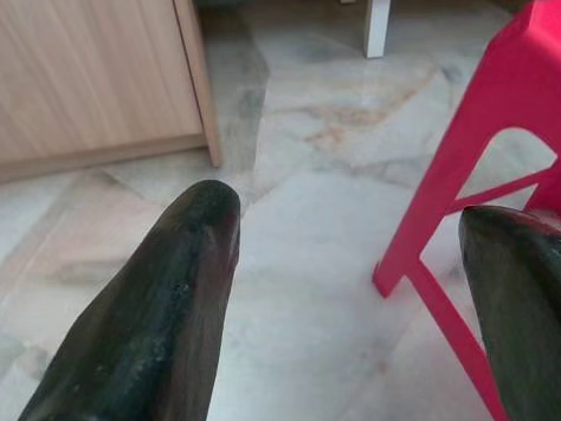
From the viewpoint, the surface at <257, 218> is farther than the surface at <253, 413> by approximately 178 mm.
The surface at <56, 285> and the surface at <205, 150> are 326 mm apart.
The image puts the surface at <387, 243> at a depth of 752 mm.
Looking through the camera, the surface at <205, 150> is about 883 mm away.
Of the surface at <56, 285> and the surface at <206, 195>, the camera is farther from the surface at <56, 285>.
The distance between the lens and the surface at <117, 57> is 654 mm.
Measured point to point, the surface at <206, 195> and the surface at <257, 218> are 697 mm apart.
